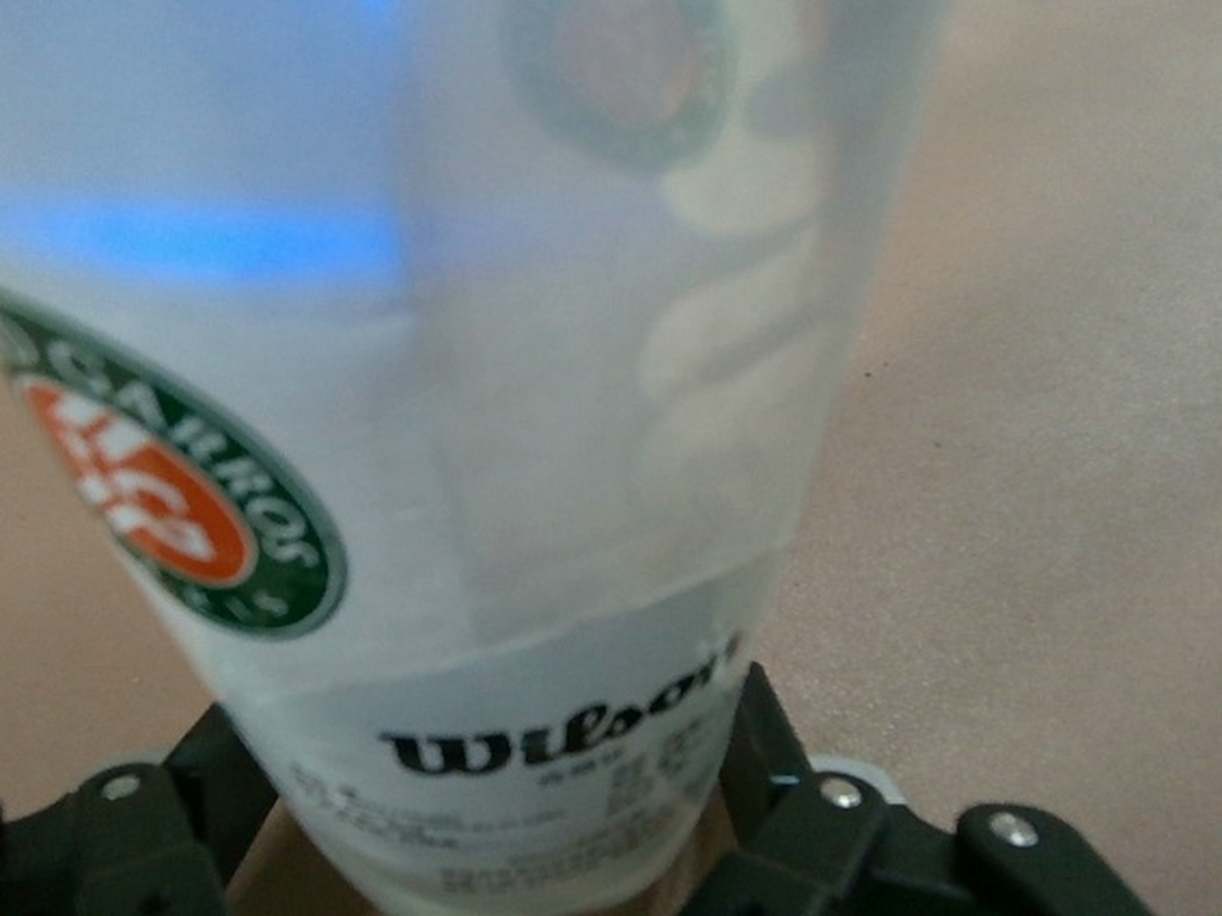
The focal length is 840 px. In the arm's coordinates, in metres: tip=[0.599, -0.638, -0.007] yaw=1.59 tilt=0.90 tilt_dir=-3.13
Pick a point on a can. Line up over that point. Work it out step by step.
Can: pixel (511, 311)
Where the gripper would land: (508, 723)
Error right in the picture ~ 0.008 m
Error up in the picture ~ -0.020 m (as if seen from straight overhead; perspective puts the point's pixel above the landing spot)
Picture right, in the arm's axes = (cos(yaw), sin(yaw)) = (cos(1.59), sin(1.59)) = (-0.019, 1.000)
Picture up, in the arm's axes = (-sin(yaw), cos(yaw)) = (-1.000, -0.019)
Move = error right * picture right + error up * picture up = 0.008 * (-0.019, 1.000) + (-0.020) * (-1.000, -0.019) = (0.020, 0.008) m
New position = tip + move = (0.599, -0.638) + (0.020, 0.008) = (0.619, -0.630) m
Length of the move = sqrt(0.020**2 + 0.008**2) = 0.022 m
Lined up before the move (within 0.02 m)? 0.022 >= 0.02, so no
